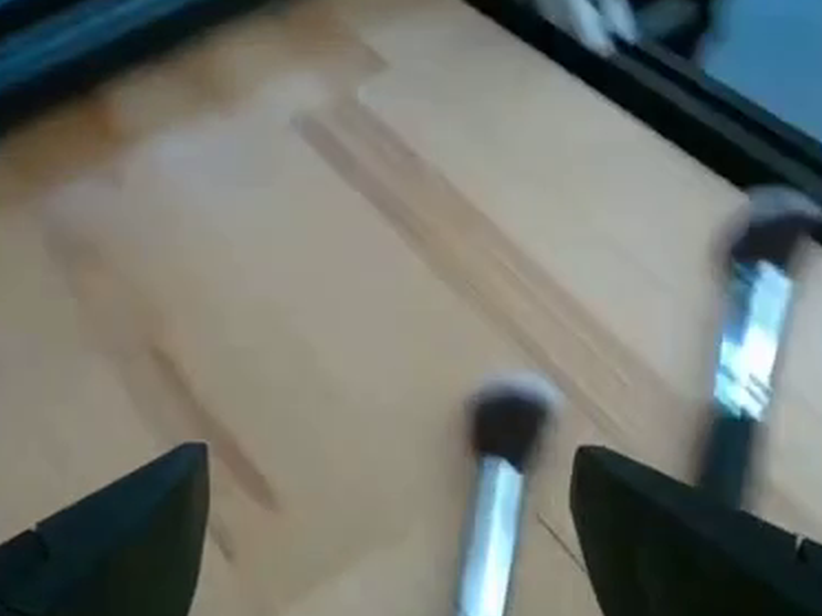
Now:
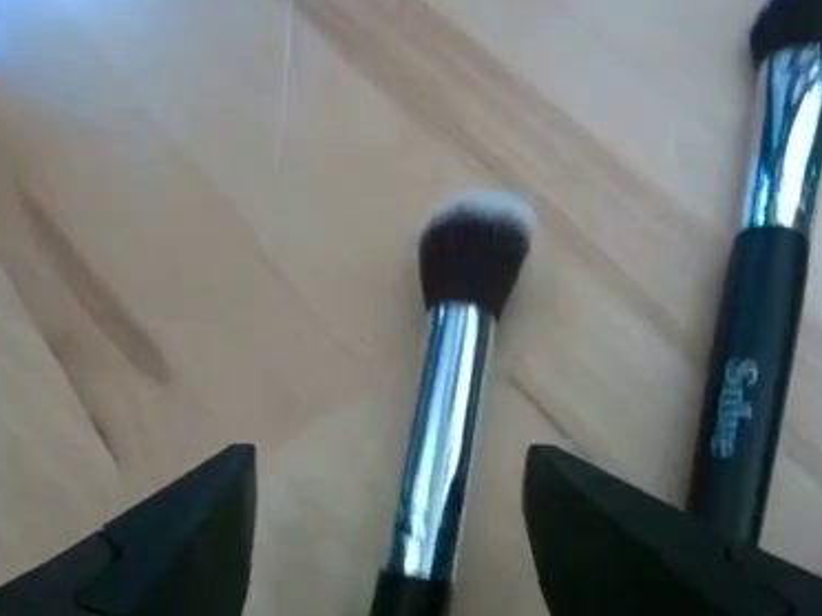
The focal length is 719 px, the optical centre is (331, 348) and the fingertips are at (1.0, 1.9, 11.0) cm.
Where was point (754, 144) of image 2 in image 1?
[724, 336]
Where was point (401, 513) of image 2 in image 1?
out of view
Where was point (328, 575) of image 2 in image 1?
out of view
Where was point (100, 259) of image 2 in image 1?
[219, 404]
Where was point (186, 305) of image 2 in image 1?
[288, 445]
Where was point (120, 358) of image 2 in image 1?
[237, 488]
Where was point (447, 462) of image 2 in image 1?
[494, 579]
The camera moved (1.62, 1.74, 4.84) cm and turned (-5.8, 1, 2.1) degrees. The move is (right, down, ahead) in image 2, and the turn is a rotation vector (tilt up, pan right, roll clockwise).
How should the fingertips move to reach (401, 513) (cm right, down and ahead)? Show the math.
In image 1: out of view, so can't triangulate
Depth ~ 12.1 cm
Right of the camera = (x - centre x) * depth / focal length = (401 - 331) * 12.1 / 719 = 1.2 cm
Down from the camera = (y - centre y) * depth / focal length = (513 - 348) * 12.1 / 719 = 2.8 cm
From the fingertips = (right, down, depth) - fingertips = (1.2, 2.8, 12.1) - (1.0, 1.9, 11.0) = (0.2, 0.9, 1.1) cm
Between the fingers? maybe
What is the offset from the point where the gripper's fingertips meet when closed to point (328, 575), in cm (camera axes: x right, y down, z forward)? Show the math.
In image 1: out of view, so can't triangulate
Depth ~ 13.0 cm
Right of the camera = (x - centre x) * depth / focal length = (328 - 331) * 13.0 / 719 = -0.1 cm
Down from the camera = (y - centre y) * depth / focal length = (575 - 348) * 13.0 / 719 = 4.1 cm
From the fingertips = (right, down, depth) - fingertips = (-0.1, 4.1, 13.0) - (1.0, 1.9, 11.0) = (-1.1, 2.2, 2.0) cm
Between the fingers? no
